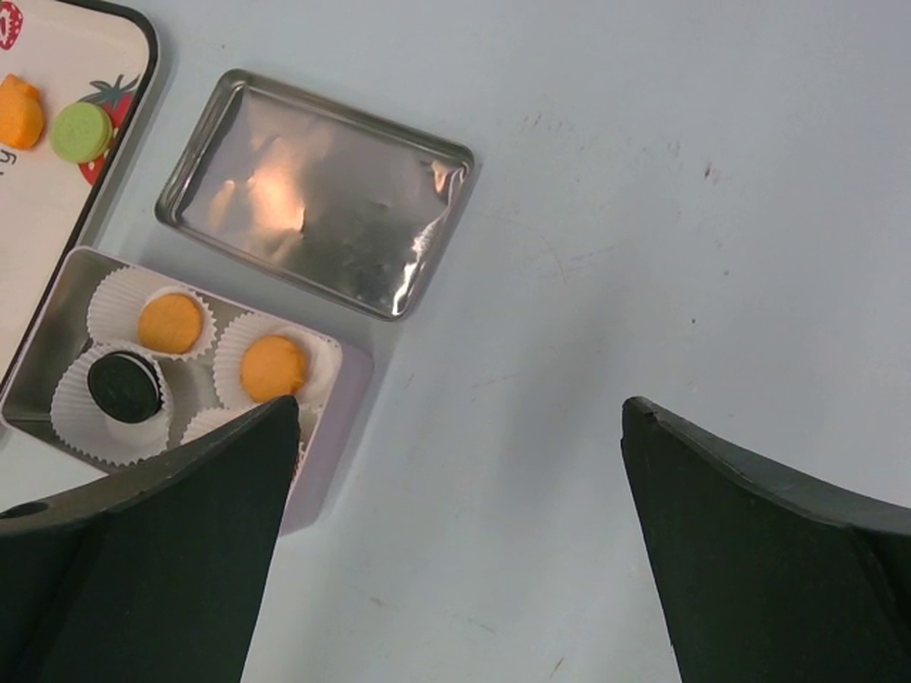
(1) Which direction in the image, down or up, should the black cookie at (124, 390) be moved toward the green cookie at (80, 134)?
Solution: up
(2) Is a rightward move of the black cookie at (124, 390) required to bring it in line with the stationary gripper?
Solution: yes
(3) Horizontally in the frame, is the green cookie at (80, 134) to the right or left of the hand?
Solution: left
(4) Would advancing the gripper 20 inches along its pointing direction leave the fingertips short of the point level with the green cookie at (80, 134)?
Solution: no
